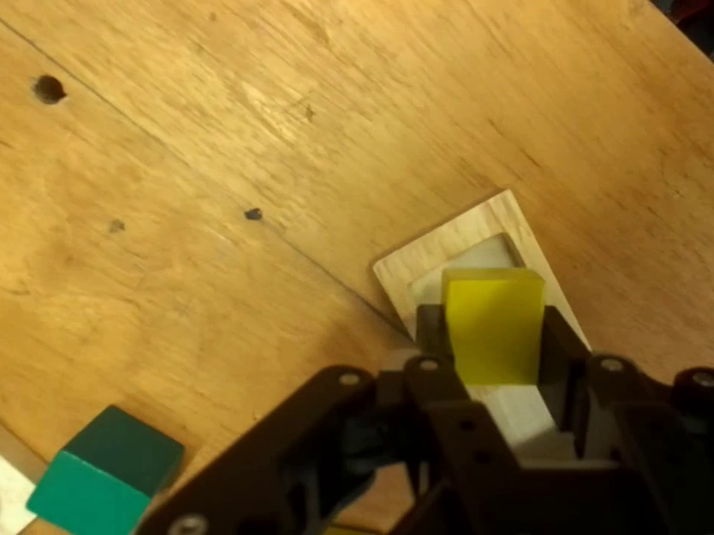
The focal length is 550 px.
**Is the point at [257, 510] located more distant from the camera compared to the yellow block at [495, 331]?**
Nope

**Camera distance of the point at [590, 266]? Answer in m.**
0.195 metres

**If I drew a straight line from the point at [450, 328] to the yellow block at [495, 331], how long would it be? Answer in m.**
0.013 metres

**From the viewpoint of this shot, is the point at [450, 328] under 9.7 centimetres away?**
Nope

